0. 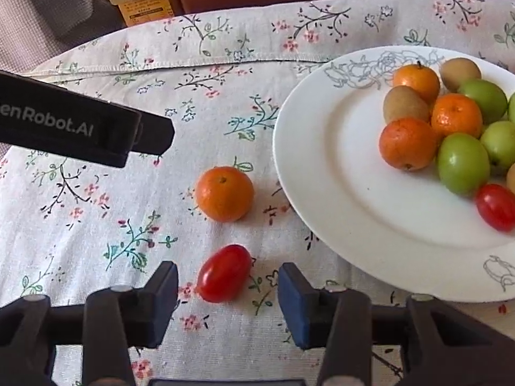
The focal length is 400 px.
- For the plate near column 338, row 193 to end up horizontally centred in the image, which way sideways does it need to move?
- Left
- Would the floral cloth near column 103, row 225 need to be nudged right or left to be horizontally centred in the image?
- Right
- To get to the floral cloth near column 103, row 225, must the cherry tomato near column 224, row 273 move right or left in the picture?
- Left
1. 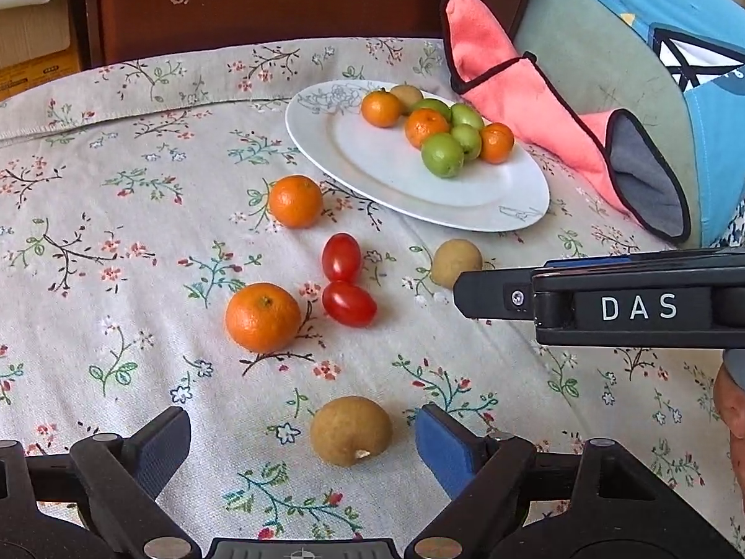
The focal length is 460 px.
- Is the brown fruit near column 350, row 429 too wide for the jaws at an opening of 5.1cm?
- Nope
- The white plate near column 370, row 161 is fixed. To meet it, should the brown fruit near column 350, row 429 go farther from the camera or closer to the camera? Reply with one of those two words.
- Farther
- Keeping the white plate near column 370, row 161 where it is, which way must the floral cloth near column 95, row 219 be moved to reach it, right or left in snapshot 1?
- Right
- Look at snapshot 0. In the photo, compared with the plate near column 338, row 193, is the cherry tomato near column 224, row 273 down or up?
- Down
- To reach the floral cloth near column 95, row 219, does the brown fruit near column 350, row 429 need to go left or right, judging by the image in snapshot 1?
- Left
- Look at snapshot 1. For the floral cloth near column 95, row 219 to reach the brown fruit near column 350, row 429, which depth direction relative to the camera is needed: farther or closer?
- Closer
